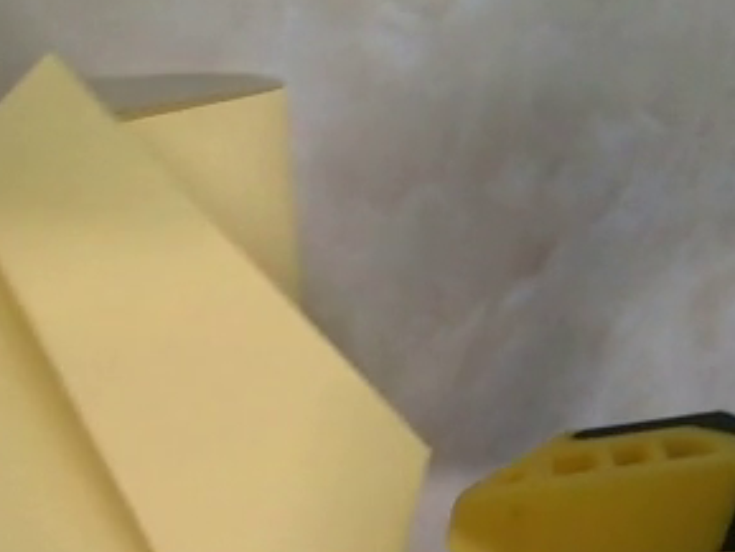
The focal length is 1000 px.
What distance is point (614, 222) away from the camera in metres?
0.298

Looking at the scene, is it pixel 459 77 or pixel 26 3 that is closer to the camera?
pixel 26 3

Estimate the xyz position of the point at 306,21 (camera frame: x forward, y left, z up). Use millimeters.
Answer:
(185, 11, 46)

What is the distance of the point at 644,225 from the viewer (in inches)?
12.40

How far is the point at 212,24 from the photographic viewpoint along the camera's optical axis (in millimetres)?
167

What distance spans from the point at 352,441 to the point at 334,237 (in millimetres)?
50

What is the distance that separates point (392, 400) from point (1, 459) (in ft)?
0.328

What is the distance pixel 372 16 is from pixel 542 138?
75mm

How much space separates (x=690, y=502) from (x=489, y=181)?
0.086 metres

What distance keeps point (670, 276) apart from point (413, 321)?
0.143 meters

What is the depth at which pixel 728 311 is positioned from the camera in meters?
0.389

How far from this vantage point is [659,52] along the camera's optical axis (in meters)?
0.305

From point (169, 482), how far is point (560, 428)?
164 mm

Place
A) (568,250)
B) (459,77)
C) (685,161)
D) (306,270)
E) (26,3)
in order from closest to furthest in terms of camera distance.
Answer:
1. (26,3)
2. (306,270)
3. (459,77)
4. (568,250)
5. (685,161)

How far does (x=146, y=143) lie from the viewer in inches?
6.24

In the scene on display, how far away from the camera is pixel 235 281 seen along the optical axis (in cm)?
15.1

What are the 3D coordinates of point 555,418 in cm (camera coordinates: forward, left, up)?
(28.9, -5.3, -4.1)

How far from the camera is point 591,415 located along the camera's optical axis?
1.008 feet

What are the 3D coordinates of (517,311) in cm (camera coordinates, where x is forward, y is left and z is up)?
(26.3, -3.8, -1.0)

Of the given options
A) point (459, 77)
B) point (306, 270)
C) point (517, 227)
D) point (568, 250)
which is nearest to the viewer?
point (306, 270)

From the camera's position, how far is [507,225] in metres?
0.251

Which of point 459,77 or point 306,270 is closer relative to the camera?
point 306,270

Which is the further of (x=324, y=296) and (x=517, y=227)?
(x=517, y=227)
